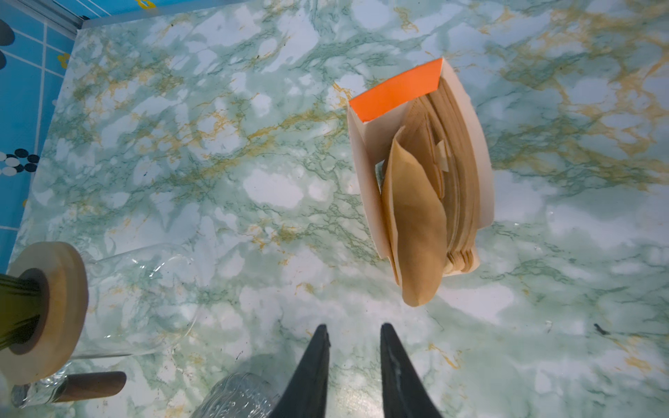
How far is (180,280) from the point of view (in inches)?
11.78

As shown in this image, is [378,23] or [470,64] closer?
[470,64]

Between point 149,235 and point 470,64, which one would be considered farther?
point 149,235

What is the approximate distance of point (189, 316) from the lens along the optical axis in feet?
0.940

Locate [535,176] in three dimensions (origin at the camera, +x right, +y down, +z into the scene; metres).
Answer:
(0.151, -0.021, 0.195)

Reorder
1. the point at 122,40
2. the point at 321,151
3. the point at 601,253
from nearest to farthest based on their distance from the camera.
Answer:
the point at 601,253 < the point at 321,151 < the point at 122,40

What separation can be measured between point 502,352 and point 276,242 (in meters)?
0.230

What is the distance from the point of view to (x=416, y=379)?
2.46 inches

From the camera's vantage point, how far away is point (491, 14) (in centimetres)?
22.5

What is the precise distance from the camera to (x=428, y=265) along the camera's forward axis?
0.150 meters

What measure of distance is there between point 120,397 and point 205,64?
43.7 centimetres

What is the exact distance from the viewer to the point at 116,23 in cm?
43.4

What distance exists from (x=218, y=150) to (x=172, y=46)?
21.2 centimetres

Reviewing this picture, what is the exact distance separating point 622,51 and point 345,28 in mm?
255

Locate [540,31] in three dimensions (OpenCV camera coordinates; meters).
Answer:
(0.167, -0.145, 0.209)

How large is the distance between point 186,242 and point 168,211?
2.23 inches

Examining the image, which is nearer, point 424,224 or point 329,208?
point 424,224

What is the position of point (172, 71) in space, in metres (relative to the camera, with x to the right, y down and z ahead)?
(-0.284, -0.193, 0.364)

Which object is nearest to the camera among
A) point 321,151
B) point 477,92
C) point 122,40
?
point 477,92

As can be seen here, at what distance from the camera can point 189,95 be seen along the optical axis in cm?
34.4

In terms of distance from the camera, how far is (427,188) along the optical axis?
0.419 feet

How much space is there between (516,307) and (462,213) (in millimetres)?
103

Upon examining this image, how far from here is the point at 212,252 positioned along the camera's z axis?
0.290 metres
